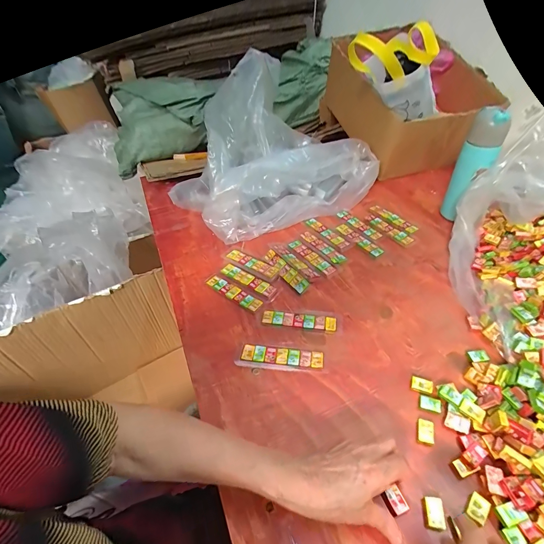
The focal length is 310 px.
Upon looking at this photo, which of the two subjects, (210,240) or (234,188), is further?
(210,240)

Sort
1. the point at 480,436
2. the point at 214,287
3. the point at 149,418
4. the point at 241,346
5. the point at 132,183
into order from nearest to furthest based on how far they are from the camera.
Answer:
the point at 149,418, the point at 480,436, the point at 241,346, the point at 214,287, the point at 132,183

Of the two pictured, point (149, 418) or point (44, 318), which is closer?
point (149, 418)

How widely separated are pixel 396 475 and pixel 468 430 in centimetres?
13.6

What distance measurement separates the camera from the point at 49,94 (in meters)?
2.055

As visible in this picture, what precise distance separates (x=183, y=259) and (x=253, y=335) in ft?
0.820

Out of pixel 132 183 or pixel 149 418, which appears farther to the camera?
pixel 132 183

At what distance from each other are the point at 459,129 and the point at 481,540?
2.653ft

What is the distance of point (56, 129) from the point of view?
2206 millimetres

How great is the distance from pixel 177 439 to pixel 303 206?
1.788 ft

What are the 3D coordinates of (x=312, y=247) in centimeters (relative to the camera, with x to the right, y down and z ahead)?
(8.3, -5.0, 63.3)

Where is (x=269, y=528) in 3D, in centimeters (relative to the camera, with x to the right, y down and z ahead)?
(-0.2, 26.3, 31.4)

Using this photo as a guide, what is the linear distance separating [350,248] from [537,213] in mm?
318

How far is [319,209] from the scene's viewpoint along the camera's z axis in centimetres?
74.0

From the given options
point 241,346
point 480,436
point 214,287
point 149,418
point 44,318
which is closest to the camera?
point 149,418

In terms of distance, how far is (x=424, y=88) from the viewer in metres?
0.650

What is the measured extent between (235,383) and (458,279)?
0.425 metres

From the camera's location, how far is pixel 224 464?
0.972 ft

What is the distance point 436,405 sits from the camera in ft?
1.282

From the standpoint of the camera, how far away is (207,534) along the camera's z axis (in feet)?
1.558

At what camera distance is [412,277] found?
0.564 meters

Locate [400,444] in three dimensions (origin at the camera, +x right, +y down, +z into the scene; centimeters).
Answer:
(15.4, 20.7, 36.8)

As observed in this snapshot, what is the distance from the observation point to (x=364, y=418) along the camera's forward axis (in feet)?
1.284
